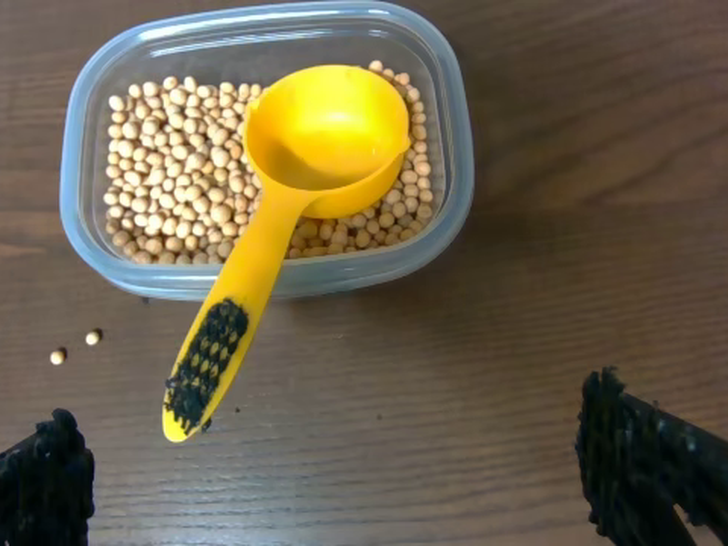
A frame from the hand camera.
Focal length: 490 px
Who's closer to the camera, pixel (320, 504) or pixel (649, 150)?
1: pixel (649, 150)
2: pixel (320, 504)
2: pixel (320, 504)
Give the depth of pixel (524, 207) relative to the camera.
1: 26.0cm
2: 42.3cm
1: 26.0cm
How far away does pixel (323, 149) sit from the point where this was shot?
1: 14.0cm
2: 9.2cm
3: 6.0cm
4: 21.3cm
4: 21.3cm
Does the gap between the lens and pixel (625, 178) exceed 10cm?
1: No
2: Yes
2: Yes
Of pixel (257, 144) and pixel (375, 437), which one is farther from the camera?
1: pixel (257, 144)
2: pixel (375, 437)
2: pixel (375, 437)
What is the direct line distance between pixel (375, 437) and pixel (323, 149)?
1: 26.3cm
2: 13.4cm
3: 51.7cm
2: 13.4cm
